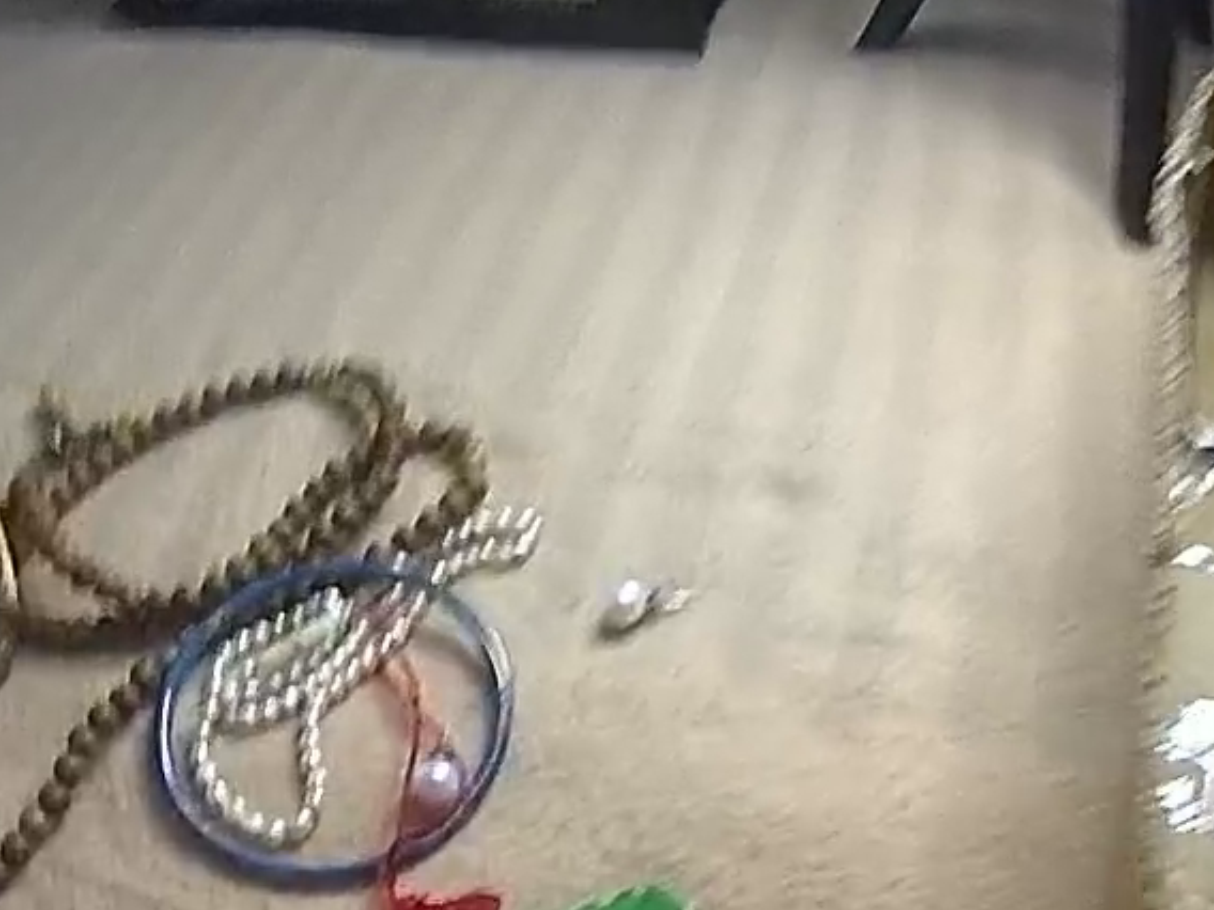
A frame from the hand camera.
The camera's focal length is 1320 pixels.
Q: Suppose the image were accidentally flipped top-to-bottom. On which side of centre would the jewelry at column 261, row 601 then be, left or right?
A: Left
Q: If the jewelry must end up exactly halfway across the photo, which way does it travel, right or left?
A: Right
